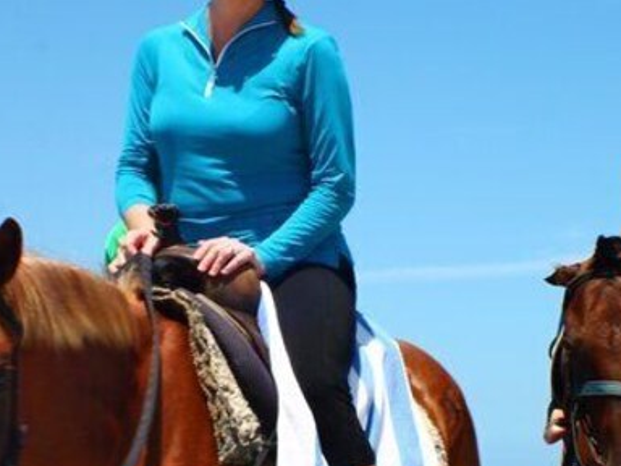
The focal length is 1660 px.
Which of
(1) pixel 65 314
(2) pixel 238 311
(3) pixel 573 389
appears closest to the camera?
(1) pixel 65 314

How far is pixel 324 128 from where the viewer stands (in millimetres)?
4610

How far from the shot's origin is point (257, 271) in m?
4.52

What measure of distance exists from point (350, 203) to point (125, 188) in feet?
2.15

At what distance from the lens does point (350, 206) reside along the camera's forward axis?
4.68 meters

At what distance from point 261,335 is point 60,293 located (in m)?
0.83

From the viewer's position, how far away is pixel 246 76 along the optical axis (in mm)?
4650

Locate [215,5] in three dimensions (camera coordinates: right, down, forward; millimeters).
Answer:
(-273, -654, 4777)

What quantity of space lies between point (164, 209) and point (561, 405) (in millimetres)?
3413

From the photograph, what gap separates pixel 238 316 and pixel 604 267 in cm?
304

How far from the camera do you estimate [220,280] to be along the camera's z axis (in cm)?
448

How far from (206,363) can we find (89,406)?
45 centimetres

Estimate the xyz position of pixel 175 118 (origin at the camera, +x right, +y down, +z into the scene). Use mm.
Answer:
(-379, -320, 4644)

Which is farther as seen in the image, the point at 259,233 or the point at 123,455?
the point at 259,233

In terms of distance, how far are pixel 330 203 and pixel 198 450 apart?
86cm

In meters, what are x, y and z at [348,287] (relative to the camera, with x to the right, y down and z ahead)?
(0.11, 0.16, 4.78)

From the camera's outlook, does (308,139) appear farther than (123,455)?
Yes

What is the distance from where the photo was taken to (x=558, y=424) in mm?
7561

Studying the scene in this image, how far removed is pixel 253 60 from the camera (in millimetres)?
4679

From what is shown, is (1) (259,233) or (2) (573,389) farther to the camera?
(2) (573,389)

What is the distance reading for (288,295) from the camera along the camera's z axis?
4.60 metres

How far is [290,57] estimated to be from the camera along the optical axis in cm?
464

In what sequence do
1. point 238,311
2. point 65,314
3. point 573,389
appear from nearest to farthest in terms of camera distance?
1. point 65,314
2. point 238,311
3. point 573,389
